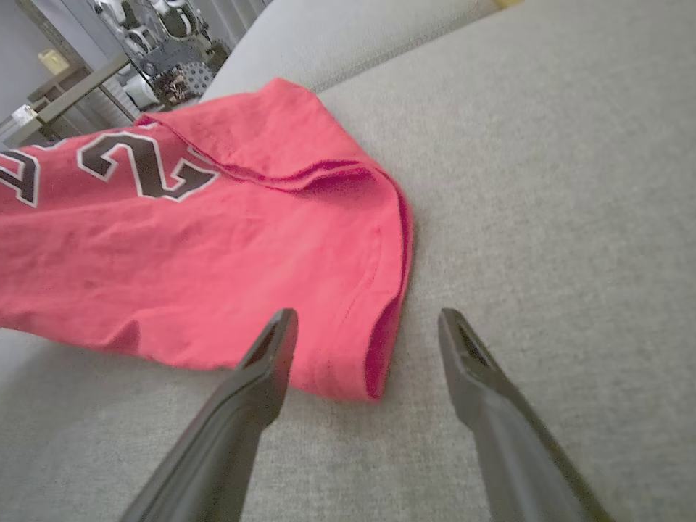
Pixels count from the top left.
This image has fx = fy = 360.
Prompt: i need the depth for point (390, 94)
In cm, please. Return JSON.
Response: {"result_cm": 27.2}

Prompt: how far apart point (35, 380) and point (552, 236)
In cm, please. Return JSON.
Response: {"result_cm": 30.6}

Prompt: Report the depth value at point (589, 127). In cm, please. Return JSON.
Response: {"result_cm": 15.7}

Prompt: Verify: point (312, 493) has smaller depth from the camera than point (35, 380). Return JSON.
Response: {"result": true}

